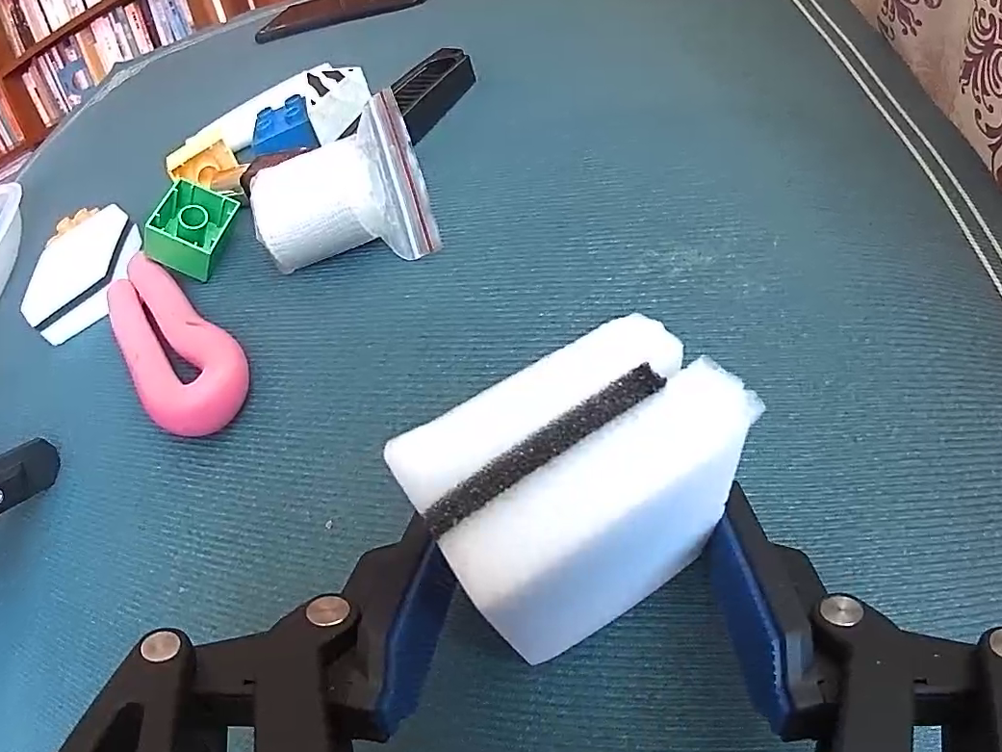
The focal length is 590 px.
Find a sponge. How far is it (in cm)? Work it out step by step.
Location: (579, 481)
Opposite edges: (449, 562), (742, 383)
Span in pixels = √((742 − 449)² + (562 − 383)²) = 343 px
True span ≈ 4.9 cm
Distance from the camera = focal length × true span / span in pixels = 590 × 4.9 / 343 = 8.4 cm
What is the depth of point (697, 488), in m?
0.09
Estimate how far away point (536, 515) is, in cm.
7.7
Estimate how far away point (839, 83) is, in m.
0.25
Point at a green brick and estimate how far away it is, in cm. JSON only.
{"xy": [190, 255], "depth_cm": 19.3}
